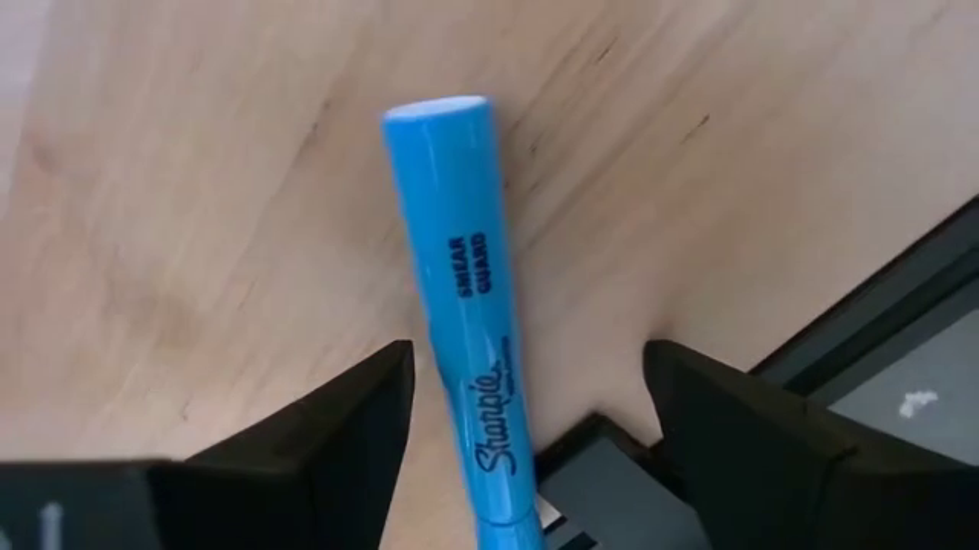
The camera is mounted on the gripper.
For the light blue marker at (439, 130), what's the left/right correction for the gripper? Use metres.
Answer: Left by 0.018 metres.
